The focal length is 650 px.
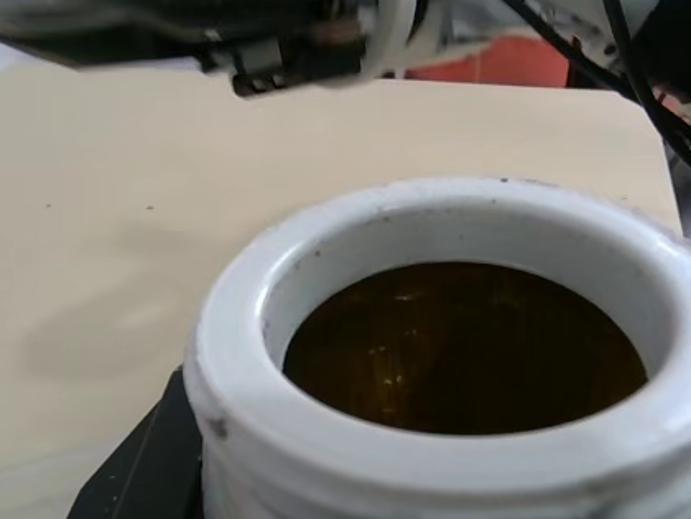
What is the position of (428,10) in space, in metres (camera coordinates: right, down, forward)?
(0.028, -0.083, 0.222)

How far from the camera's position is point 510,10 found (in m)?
0.238

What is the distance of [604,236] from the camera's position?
62 millimetres

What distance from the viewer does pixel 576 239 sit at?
2.51 inches

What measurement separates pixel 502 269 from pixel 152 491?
0.043m

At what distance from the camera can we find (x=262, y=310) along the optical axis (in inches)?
2.33

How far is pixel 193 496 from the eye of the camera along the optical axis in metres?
0.063

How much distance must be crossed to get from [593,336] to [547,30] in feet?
0.678

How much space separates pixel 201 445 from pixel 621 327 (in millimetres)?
45

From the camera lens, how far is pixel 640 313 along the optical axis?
0.198 ft

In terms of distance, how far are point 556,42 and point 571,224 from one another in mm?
208

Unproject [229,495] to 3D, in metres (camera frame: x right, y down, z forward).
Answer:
(-0.010, 0.021, 0.057)

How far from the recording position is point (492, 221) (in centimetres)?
6.7

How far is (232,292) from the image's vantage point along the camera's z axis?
0.061 meters

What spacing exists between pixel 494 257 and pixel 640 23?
0.208 metres

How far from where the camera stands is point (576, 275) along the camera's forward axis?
66mm

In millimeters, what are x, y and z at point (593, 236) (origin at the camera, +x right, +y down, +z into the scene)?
(24, -2, 63)
